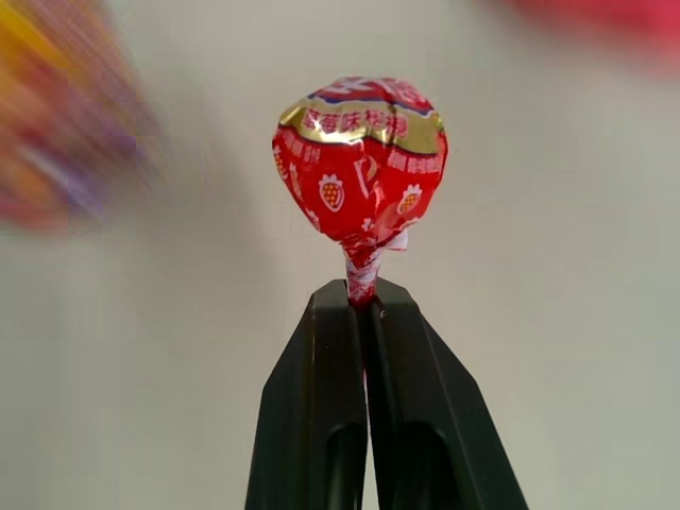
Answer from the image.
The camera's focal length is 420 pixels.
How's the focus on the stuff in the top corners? Very blurry, out of focus
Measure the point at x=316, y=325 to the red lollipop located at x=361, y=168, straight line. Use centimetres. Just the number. 2.8
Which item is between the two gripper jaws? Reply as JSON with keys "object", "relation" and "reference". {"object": "lollipop", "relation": "between", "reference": "gripper jaws"}
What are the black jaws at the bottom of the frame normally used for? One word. gripping
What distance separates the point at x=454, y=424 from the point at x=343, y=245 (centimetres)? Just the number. 3.3
